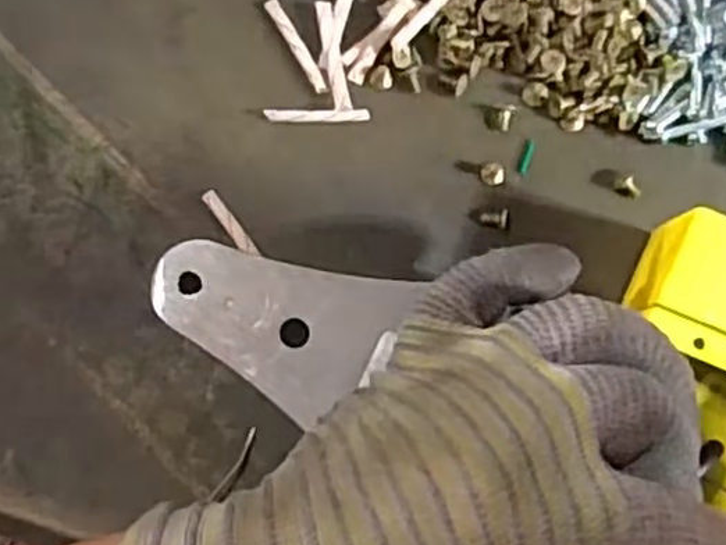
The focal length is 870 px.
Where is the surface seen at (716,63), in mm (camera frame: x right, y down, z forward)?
(111, -66, 295)

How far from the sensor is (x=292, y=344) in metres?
0.27

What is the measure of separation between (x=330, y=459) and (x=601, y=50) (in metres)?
0.16

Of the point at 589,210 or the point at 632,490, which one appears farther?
the point at 589,210

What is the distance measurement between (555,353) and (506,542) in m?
0.06

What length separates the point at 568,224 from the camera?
0.30 meters

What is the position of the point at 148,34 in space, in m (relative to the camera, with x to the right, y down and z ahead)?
(-0.073, -0.080, 0.297)

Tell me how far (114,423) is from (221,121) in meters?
0.11

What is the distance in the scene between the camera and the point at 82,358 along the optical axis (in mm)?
280

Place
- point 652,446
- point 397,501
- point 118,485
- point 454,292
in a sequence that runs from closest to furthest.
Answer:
point 397,501
point 652,446
point 454,292
point 118,485

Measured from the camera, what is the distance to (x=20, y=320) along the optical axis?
0.28 m

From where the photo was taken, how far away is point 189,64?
0.975 ft

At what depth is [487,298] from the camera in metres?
0.25

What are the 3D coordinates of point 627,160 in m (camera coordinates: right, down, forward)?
(0.086, -0.036, 0.300)

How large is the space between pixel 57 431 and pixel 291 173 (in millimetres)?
116

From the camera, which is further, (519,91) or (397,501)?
(519,91)

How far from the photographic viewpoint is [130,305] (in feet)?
0.94

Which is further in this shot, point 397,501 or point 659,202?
point 659,202

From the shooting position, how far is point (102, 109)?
0.29 meters

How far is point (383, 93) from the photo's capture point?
29.6cm

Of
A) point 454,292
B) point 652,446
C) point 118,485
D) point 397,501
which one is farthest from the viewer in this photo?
point 118,485

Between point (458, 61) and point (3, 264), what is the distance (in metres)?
0.16

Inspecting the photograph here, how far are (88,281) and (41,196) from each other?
3.3 centimetres
